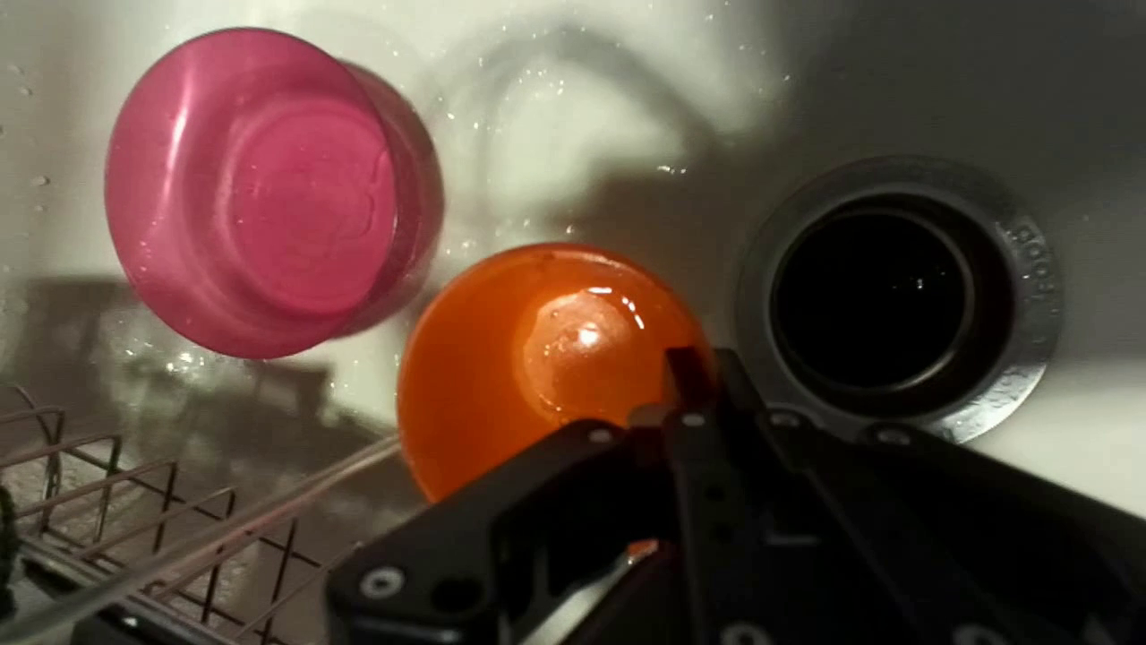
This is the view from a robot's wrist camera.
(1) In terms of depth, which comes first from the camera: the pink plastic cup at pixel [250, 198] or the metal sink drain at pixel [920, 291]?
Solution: Pretty sure it's the metal sink drain.
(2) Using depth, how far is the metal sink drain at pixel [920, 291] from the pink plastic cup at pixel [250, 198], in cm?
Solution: Roughly 28.1 centimetres.
